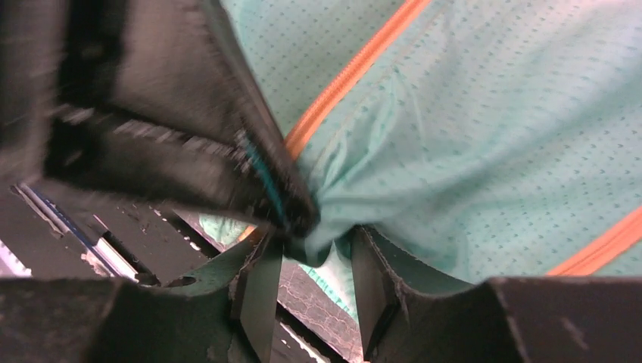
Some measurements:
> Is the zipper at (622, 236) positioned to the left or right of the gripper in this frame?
Right
